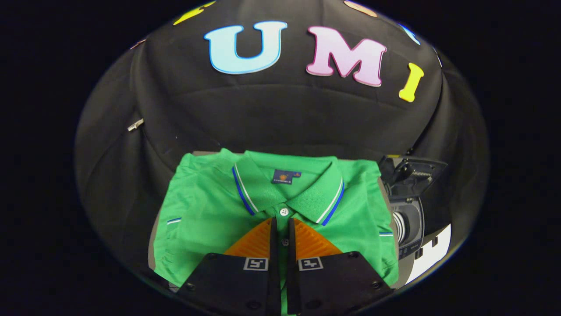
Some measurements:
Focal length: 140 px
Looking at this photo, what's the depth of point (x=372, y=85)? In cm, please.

48 centimetres.

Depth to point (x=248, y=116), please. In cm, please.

63 centimetres.

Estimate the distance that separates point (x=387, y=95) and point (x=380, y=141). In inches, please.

14 inches.

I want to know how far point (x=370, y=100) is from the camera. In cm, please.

55 centimetres.

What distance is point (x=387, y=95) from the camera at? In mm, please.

502 millimetres.

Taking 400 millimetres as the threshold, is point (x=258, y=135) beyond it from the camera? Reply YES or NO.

YES.

